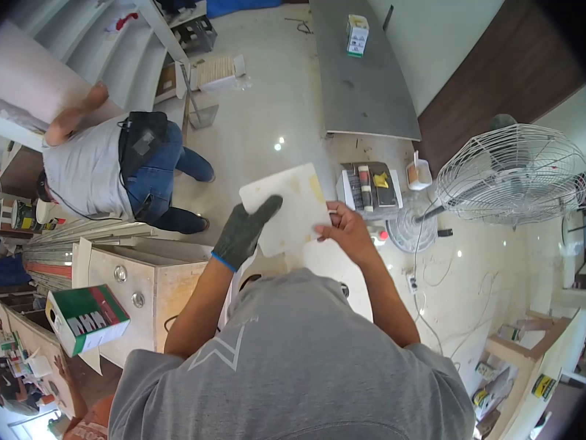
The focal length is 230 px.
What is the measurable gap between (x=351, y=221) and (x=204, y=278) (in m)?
0.27

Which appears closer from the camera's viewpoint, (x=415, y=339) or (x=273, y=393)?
(x=273, y=393)

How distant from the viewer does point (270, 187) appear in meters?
0.37

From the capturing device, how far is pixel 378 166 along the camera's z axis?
1.15 metres

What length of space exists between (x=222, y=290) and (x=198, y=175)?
1151 millimetres

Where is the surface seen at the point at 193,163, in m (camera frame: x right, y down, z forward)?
(-0.597, -0.351, 1.246)

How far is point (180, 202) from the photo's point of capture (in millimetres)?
1422

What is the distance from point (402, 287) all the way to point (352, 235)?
1.17 metres

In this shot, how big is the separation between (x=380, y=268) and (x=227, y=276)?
26.7 centimetres

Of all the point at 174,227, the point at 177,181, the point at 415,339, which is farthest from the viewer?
the point at 177,181

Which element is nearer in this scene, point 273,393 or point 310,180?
point 273,393

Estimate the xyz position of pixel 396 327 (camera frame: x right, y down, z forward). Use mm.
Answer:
(195, 194, 349)

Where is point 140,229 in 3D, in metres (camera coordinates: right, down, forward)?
(-1.168, 0.062, 1.437)

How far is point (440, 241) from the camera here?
1294 millimetres

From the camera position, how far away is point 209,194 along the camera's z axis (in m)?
1.42

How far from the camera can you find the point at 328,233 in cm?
39.1

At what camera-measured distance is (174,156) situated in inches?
26.18

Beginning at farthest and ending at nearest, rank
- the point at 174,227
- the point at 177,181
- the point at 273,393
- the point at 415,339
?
1. the point at 177,181
2. the point at 174,227
3. the point at 415,339
4. the point at 273,393

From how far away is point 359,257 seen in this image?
1.262ft

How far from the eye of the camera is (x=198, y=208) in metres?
1.41

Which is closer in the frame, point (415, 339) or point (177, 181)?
point (415, 339)

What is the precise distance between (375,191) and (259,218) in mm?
910

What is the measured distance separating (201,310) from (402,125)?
1099mm
